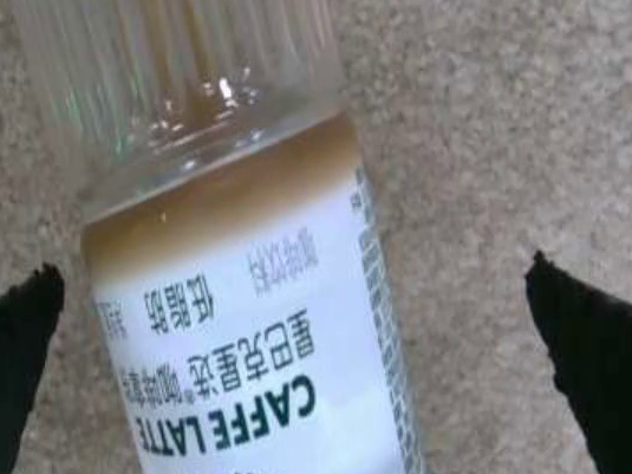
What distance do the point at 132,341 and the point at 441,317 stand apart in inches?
3.16

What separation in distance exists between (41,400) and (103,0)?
6.9cm

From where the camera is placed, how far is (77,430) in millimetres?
128

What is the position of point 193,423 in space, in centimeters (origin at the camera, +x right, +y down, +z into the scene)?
(-1.9, 2.1, 8.3)

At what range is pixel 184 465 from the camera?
0.282ft

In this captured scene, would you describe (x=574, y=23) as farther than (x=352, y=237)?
Yes

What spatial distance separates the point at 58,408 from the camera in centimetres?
12.7

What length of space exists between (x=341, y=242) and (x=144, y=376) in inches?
1.33

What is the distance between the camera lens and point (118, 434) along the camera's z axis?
0.427ft

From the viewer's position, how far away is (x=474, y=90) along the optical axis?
138 mm

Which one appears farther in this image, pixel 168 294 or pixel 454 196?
pixel 454 196

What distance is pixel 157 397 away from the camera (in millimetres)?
85

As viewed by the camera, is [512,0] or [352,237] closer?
[352,237]

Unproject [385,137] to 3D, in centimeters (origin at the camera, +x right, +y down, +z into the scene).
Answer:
(1.5, -1.7, 13.5)

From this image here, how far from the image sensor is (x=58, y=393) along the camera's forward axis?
0.416ft

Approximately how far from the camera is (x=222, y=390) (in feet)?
0.268

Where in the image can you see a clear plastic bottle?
(239, 336)

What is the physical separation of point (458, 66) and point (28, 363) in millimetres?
104
